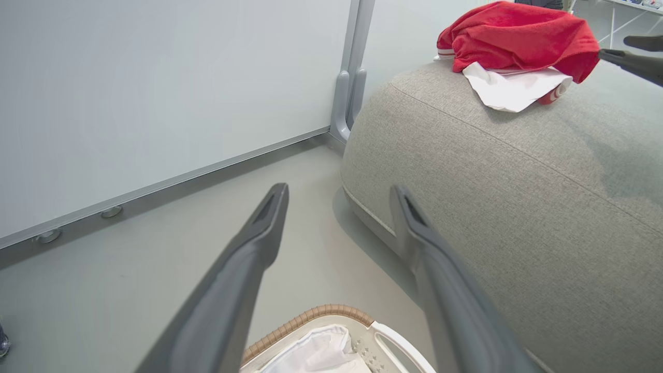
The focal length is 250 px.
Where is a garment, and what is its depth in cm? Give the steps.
Pixel: (512, 37)
Opposite edges: (441, 33), (599, 47)
Span in pixels = √((599 − 441)² + (47 − 33)²) = 159 px
Real span ≈ 21.9 cm
Depth = focal length × real span ÷ span in pixels = 250 × 21.9 ÷ 159 = 34.4 cm
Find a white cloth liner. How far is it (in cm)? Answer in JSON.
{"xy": [321, 353], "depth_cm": 30.6}
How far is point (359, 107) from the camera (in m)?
0.763
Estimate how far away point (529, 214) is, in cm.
27.0
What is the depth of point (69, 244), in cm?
43.9
